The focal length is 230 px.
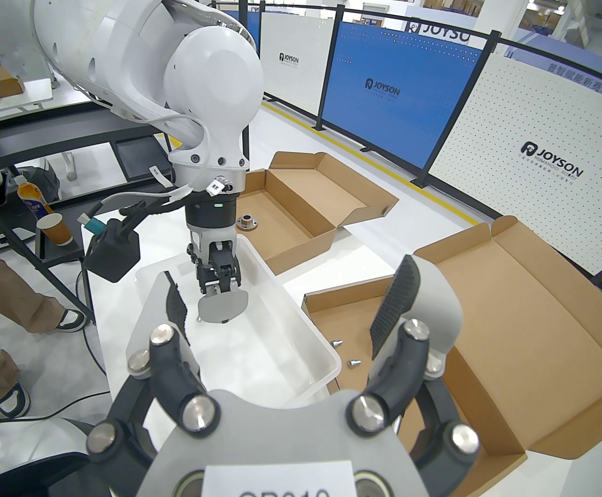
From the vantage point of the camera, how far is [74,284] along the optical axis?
1.06 metres

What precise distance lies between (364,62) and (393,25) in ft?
1.12

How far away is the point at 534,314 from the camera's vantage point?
1.197 feet

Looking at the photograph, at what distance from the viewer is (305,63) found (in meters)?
2.39

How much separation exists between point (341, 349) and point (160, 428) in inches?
11.25

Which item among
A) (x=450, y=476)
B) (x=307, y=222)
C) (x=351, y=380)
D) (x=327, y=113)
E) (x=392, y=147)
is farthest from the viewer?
(x=327, y=113)

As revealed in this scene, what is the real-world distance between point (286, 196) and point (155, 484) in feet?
2.06

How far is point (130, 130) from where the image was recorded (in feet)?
2.16

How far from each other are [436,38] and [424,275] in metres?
2.30

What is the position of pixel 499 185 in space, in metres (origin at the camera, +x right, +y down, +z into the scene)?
(1.538, -0.468, 1.558)

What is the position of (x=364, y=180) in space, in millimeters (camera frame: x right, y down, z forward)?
(221, -202, 678)

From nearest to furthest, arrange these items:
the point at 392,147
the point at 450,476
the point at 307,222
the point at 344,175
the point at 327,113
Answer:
the point at 450,476, the point at 307,222, the point at 344,175, the point at 392,147, the point at 327,113

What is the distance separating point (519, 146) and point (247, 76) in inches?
81.13

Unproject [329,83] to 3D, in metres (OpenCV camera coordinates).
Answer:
(0.399, -1.725, 2.273)

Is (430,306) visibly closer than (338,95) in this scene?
Yes

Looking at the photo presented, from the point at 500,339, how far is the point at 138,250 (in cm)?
53.2

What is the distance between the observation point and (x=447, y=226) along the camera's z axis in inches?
65.30

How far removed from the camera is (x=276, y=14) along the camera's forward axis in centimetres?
237.8

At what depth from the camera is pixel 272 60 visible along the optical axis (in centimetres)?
272.3

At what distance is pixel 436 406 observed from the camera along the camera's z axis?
6.8 centimetres

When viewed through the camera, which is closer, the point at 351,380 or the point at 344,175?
the point at 351,380

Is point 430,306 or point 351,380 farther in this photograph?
point 351,380

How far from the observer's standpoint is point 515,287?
393mm
